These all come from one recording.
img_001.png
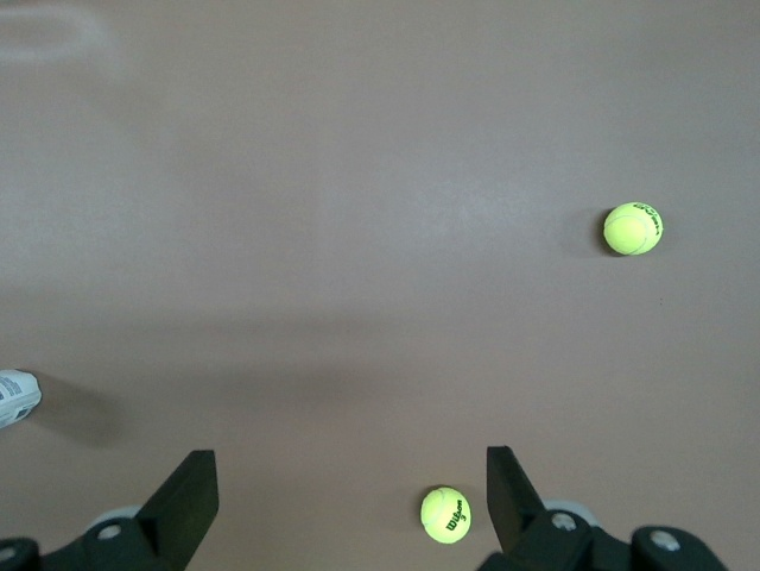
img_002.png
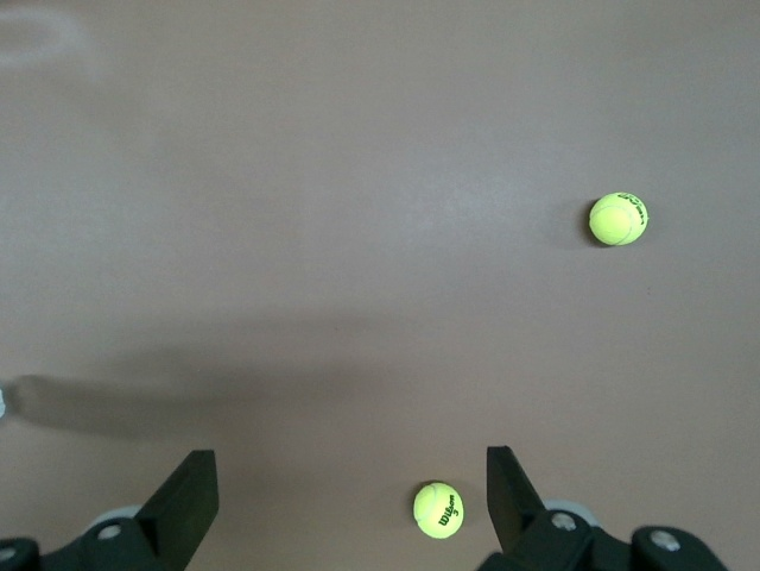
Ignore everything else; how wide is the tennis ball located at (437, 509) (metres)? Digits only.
0.07
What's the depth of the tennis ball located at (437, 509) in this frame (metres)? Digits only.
0.60
